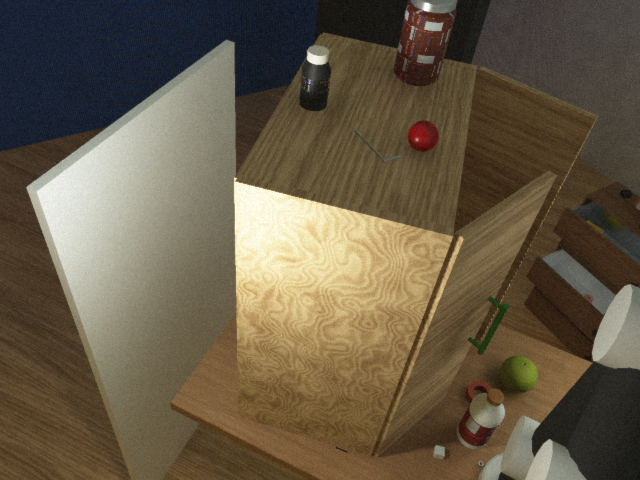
Please verify whether the lens is less than 200 cm from the bottle at x=481, y=419.
Answer: yes
In terms of distance to the camera, which is greater: the ball at x=423, y=136 or the surface at x=244, y=102?
Answer: My answer is the surface at x=244, y=102.
Depth reading at the surface at x=46, y=161? Report lengths in cm.
Answer: 284.3 cm, roughly.
depth check: the surface at x=293, y=406 vs the surface at x=468, y=59, which is farther
Answer: The surface at x=468, y=59 is deeper.
What distance separates the surface at x=505, y=380 from the camera? Report lengths in cm.
Answer: The surface at x=505, y=380 sits about 124.3 cm away.
What depth would a depth sensor at the camera report for the surface at x=493, y=450? Report lengths in cm.
Answer: About 117.1 cm.
how far between the surface at x=293, y=406 and the bottle at x=481, y=419
Report lengths in cm.
Answer: I get 36.0 cm.
